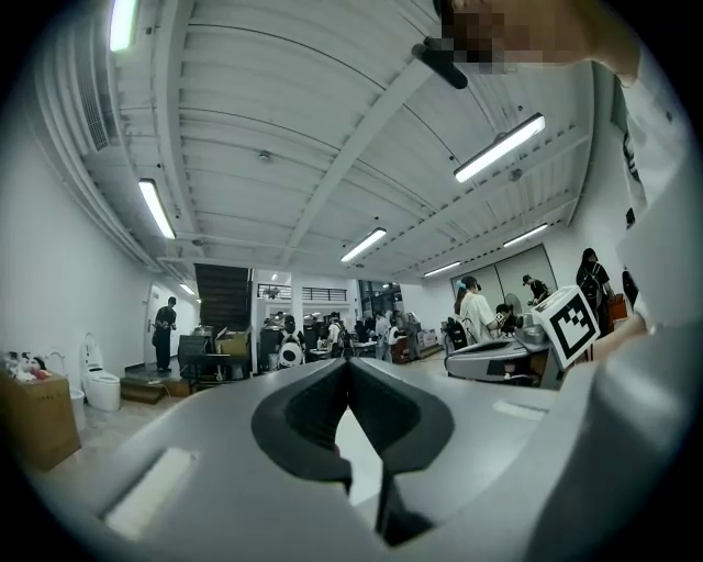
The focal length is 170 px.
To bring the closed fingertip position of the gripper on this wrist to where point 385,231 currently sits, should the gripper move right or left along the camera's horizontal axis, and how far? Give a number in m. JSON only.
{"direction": "right", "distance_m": 0.582}

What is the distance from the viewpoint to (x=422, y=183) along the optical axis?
199.2 cm

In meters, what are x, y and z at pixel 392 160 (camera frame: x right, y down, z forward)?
(0.522, -1.360, 1.651)

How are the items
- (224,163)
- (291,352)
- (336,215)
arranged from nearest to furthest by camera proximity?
(224,163)
(291,352)
(336,215)

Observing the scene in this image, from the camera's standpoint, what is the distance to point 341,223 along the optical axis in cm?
277.6

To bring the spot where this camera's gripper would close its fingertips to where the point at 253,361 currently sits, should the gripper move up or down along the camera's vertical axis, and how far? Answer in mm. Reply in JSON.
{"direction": "down", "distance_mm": 1707}

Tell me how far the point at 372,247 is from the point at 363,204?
59.10 inches

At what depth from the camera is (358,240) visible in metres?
3.416

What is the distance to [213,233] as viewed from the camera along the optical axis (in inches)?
97.09

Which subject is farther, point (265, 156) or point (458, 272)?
point (458, 272)

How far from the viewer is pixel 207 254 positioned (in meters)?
2.883

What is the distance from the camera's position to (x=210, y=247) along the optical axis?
287.1cm

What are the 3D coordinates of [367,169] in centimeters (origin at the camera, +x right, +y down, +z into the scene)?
(23.7, -129.8, 176.7)

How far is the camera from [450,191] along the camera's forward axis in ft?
6.923

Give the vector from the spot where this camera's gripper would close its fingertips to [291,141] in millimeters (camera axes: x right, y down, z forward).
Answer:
(-556, -1404, 1201)

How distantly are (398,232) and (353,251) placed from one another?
100.2 centimetres

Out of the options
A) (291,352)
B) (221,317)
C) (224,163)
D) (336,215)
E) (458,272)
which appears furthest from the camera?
(458,272)

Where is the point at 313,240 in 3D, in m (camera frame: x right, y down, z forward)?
(-0.681, -0.749, 3.248)

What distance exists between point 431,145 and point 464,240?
3094 millimetres

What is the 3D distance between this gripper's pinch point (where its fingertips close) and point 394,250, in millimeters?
3695

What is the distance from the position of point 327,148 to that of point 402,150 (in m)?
0.816

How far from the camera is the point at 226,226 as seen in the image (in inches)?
93.73

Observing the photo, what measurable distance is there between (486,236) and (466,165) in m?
3.016

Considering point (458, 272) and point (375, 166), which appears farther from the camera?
point (458, 272)

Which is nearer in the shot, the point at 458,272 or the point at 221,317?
the point at 221,317

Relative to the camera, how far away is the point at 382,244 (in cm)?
364.3

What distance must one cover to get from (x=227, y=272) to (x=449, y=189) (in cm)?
484.7
